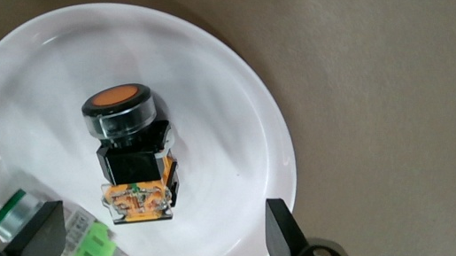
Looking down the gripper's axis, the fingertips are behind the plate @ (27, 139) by 4.3 cm.
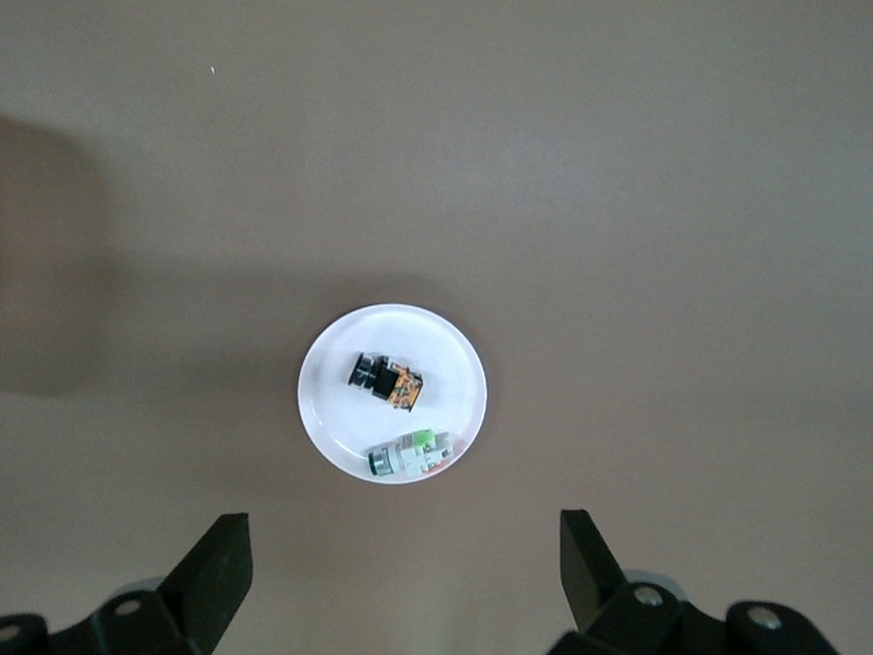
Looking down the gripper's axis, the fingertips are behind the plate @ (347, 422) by 36.6 cm.
